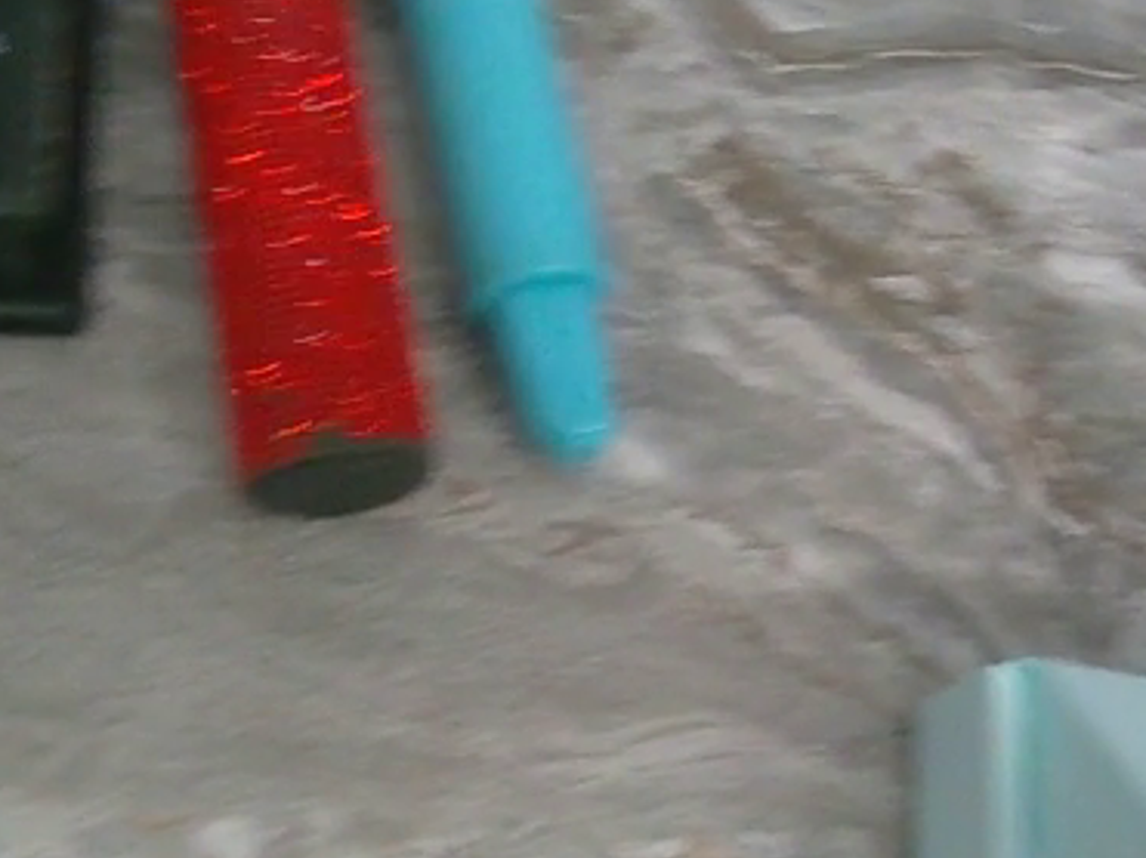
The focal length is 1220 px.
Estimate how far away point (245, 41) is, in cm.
24.6
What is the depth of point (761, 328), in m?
0.299
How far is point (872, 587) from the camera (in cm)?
28.1
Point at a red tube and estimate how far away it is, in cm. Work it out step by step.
Location: (282, 155)
Endpoints: (191, 140), (365, 114)
Size in pixels = √((365 − 191)² + (140 − 114)²) = 176 px
Real size ≈ 3.5 cm
Depth = focal length × real size ÷ size in pixels = 1220 × 3.5 ÷ 176 = 24.3 cm
